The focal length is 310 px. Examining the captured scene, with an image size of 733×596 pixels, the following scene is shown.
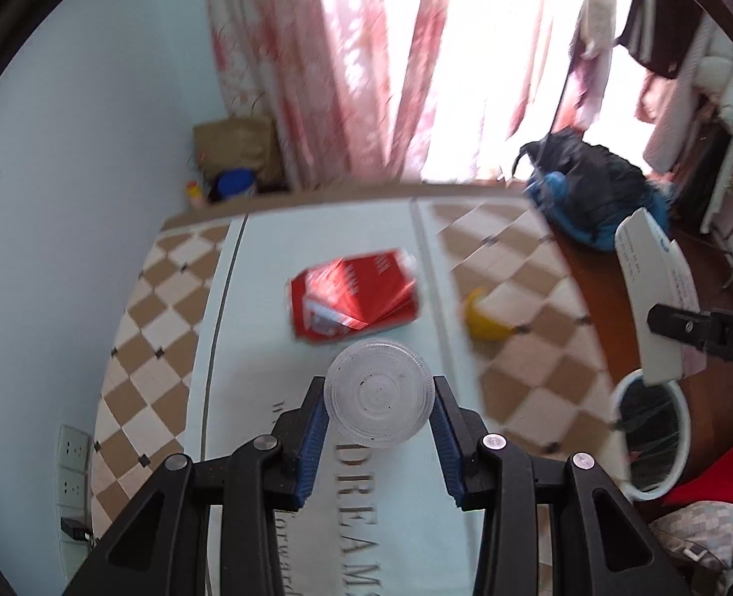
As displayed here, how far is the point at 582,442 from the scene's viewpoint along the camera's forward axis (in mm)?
201

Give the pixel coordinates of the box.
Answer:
(657, 296)

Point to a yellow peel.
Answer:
[483, 324]

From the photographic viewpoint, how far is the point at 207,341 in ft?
0.928

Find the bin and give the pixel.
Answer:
(652, 440)

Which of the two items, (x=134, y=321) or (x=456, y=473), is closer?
(x=456, y=473)

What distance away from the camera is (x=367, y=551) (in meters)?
0.172

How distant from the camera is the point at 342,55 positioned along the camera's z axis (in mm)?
598

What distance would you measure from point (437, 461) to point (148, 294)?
381 millimetres

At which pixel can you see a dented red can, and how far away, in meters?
[354,300], 0.242 meters

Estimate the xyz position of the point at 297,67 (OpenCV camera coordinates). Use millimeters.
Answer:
(-167, -549, 565)

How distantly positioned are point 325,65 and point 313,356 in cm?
68.5

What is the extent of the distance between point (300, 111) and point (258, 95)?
0.289 meters

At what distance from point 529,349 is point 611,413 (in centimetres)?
11.3

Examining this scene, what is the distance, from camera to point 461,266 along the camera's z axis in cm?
31.5

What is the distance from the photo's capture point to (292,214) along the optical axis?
1.243 ft

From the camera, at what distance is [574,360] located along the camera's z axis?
245 mm

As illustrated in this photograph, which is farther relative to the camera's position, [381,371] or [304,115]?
[304,115]

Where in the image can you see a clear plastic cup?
(379,396)

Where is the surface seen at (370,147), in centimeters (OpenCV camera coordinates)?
(1.0, -45.5, 84.8)

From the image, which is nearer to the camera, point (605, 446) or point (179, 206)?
point (605, 446)

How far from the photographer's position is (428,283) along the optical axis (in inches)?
12.01
